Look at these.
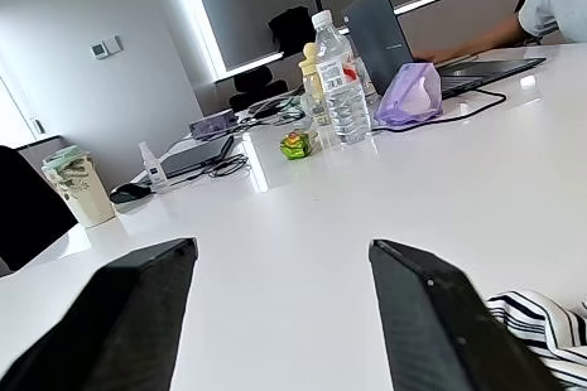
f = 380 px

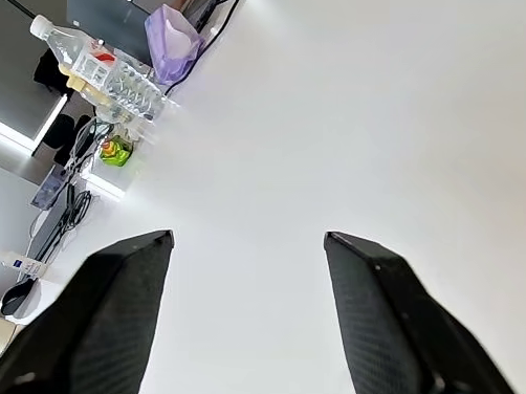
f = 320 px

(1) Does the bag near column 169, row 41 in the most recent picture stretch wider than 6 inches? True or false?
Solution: False.
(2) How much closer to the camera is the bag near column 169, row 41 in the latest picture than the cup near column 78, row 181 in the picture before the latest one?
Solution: 6.6 inches.
